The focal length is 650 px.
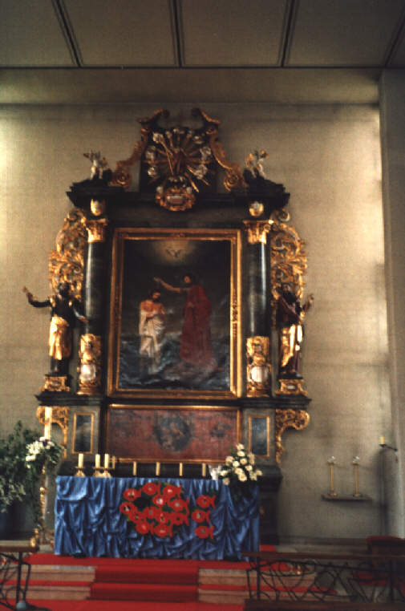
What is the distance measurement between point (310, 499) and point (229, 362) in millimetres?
2458

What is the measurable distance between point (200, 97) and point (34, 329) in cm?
496

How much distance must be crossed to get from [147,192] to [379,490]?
6130mm

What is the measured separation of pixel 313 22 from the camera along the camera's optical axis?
9734mm

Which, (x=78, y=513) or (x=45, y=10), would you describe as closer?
(x=78, y=513)

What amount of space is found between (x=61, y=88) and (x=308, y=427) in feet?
23.3

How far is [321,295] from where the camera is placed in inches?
425

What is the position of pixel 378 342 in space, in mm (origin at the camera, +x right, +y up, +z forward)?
(2858, -607, 10602)

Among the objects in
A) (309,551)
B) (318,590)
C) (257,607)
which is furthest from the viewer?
(309,551)

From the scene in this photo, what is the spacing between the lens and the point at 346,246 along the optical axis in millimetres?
10977

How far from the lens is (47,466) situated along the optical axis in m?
9.14

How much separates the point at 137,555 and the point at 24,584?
138 cm

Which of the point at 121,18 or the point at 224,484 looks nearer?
the point at 224,484

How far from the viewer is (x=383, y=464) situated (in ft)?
33.3

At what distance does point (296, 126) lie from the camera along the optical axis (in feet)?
37.7

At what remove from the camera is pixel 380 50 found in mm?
10266

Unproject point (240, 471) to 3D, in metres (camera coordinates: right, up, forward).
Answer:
(0.47, -2.04, 8.00)

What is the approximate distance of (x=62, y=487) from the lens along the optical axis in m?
8.23

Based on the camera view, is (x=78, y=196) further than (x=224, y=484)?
Yes

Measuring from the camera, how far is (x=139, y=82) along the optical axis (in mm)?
11164

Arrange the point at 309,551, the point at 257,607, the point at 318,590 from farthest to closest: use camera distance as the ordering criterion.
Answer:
the point at 309,551 > the point at 318,590 > the point at 257,607

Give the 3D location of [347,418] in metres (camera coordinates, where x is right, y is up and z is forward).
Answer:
(2.31, -1.81, 10.37)

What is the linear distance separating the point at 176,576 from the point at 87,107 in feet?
26.5
